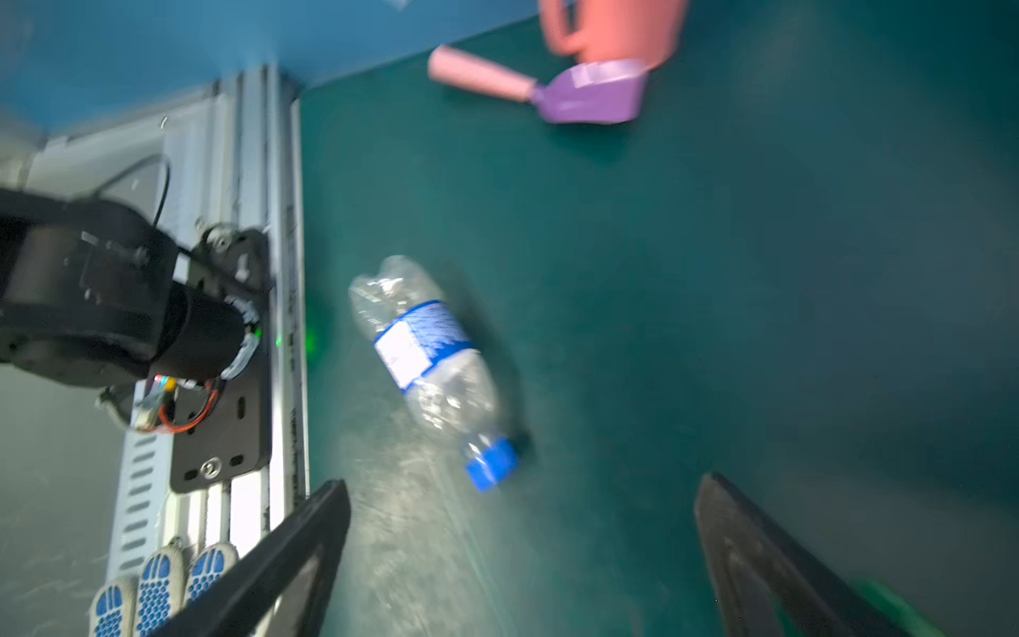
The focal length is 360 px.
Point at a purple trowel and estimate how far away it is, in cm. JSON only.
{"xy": [596, 91], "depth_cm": 32.4}
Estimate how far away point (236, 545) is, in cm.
24.3
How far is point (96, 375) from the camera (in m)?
0.179
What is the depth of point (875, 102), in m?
0.311
